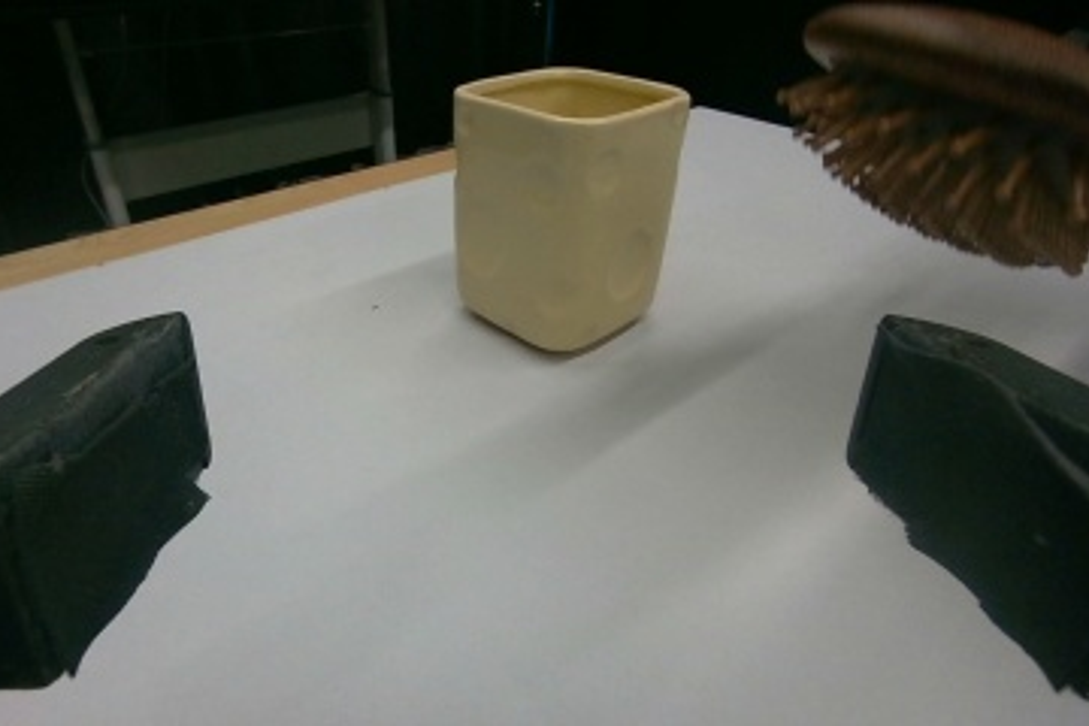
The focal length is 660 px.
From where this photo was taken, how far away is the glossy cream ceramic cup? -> about 24.4 centimeters
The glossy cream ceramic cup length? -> about 13.6 centimeters
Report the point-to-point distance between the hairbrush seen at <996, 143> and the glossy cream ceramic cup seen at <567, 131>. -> about 12.9 centimeters
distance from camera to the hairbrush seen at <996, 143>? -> about 16.8 centimeters
